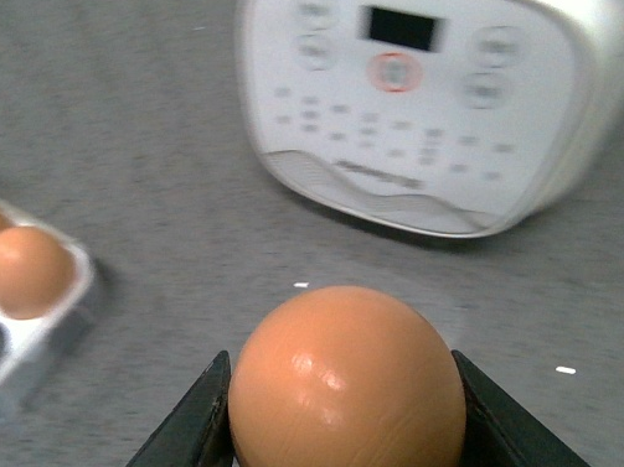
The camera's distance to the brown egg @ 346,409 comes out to 7.2 cm.
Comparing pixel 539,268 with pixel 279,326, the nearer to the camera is pixel 279,326.
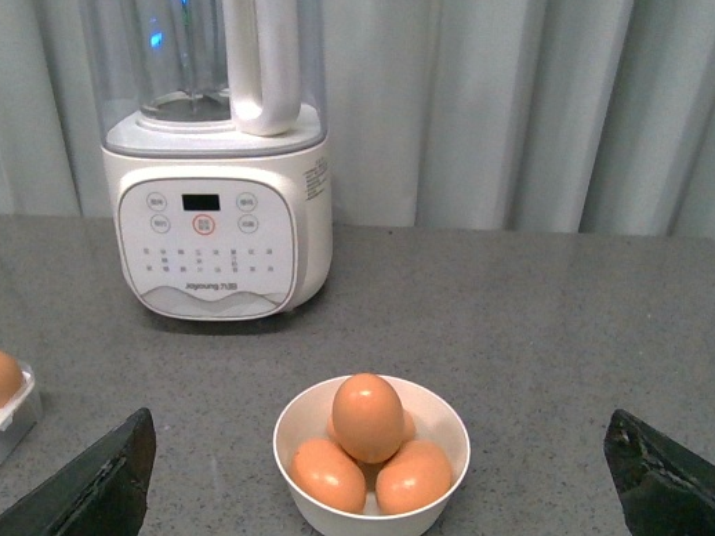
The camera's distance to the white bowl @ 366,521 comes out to 28.8 cm.
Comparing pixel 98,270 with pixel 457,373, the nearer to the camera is pixel 457,373.
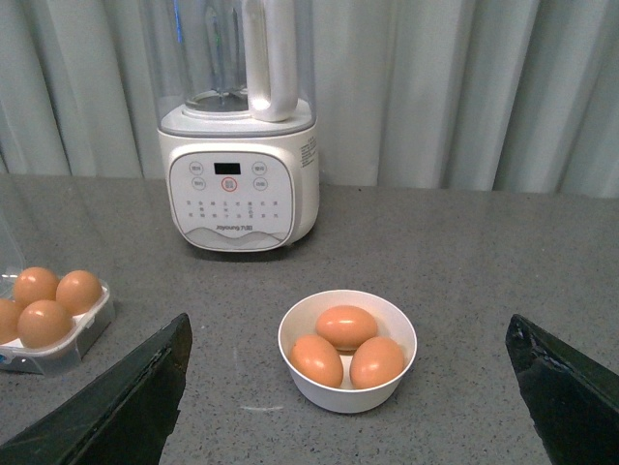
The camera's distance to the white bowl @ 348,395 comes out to 29.4 cm.
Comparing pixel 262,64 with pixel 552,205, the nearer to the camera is pixel 262,64.
